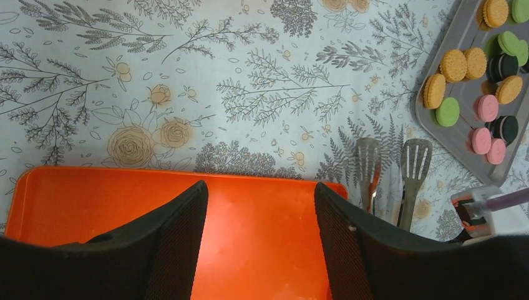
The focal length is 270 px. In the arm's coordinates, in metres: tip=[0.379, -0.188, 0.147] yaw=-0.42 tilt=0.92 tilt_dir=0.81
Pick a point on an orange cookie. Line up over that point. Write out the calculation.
Orange cookie: at (454, 60)
Spot straight below the gripper: (210, 168)
Offset right in the image ≈ 0.359 m
Offset up in the image ≈ 0.149 m
Image right, in the arm's axes = (cos(yaw), sin(yaw)) = (cos(-0.42), sin(-0.42)) = (0.913, -0.408)
Image up, in the arm's axes = (-sin(yaw), cos(yaw)) = (0.408, 0.913)
Move = offset right × image right + offset up × image up = 0.359 × (0.913, -0.408) + 0.149 × (0.408, 0.913) = (0.389, -0.010) m
New position = tip + move = (0.379, -0.188) + (0.389, -0.010) = (0.768, -0.198) m
Distance to move = √(0.389² + (-0.010)²) = 0.389 m
Lined up before the move (within 0.02 m)? 0.389 ≥ 0.02, so no
